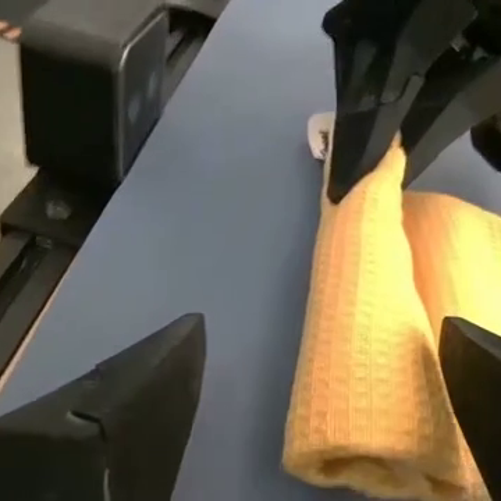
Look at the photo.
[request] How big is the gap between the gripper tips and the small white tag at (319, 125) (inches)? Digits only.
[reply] 4.9
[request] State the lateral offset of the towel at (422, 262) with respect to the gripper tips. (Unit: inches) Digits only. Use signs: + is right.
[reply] +1.7
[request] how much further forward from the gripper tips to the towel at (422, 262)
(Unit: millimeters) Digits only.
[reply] 64
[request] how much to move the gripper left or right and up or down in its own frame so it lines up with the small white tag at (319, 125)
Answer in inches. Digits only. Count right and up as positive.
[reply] (+0.2, +1.5)
